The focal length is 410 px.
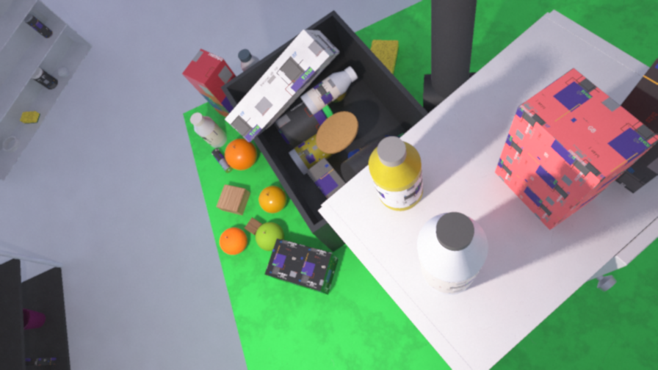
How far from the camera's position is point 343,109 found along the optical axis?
100.4 cm

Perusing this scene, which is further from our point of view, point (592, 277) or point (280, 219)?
point (280, 219)

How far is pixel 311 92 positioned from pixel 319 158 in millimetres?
146

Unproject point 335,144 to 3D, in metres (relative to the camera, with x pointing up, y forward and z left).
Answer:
(0.087, 0.877, -0.015)

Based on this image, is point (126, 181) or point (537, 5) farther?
point (126, 181)

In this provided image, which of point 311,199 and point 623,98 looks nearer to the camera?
point 623,98

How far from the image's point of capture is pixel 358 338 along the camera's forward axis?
816mm

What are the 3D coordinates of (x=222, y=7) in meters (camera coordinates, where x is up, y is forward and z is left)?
(0.982, 2.288, 0.592)

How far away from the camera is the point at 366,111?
0.987 m

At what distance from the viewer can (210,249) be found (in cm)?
178.5

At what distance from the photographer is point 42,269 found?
1.953 m

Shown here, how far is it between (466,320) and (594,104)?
0.266m

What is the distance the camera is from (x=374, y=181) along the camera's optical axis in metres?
0.476

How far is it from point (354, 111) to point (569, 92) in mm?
646

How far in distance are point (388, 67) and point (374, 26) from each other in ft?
0.516

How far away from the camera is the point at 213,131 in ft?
3.270

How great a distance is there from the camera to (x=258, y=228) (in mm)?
895
